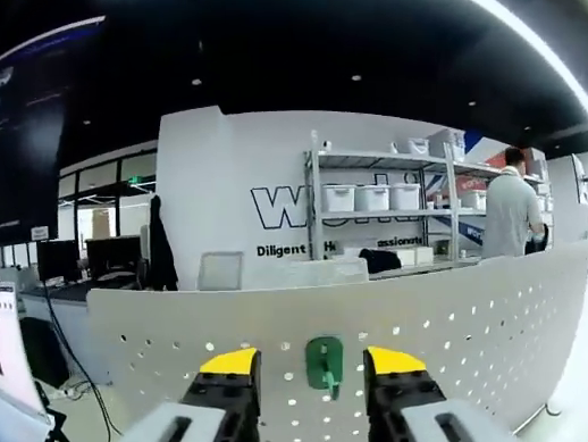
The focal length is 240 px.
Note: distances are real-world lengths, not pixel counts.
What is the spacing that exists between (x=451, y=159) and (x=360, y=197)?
3.877ft

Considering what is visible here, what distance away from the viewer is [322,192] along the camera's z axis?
7.068 feet

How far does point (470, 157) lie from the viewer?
294.3cm

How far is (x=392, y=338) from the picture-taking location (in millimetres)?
144

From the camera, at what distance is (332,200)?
82.86 inches

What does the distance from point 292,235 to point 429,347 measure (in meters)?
2.551

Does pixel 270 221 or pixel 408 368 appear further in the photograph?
pixel 270 221

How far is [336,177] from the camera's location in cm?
272.5

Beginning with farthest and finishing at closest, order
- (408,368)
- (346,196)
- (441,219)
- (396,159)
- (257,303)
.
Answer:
1. (441,219)
2. (396,159)
3. (346,196)
4. (257,303)
5. (408,368)

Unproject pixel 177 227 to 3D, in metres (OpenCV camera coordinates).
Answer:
(-1.326, 0.060, 2.505)

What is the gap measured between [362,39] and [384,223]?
6.914 ft

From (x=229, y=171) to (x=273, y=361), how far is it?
2.680m

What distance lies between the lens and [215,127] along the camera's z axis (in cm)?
263.5

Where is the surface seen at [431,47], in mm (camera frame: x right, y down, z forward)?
(1335, -1798, 1640)

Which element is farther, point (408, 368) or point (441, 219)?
point (441, 219)

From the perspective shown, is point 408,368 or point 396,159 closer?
point 408,368

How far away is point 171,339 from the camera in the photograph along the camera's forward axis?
0.138m

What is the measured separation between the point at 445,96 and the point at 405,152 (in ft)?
3.504

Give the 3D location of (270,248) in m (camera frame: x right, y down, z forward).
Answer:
(-0.260, 0.301, 2.648)

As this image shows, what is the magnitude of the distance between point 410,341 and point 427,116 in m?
3.516

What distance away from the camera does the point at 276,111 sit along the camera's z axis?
2732 mm

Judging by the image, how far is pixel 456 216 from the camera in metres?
2.147

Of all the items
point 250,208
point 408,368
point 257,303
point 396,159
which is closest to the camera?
point 408,368
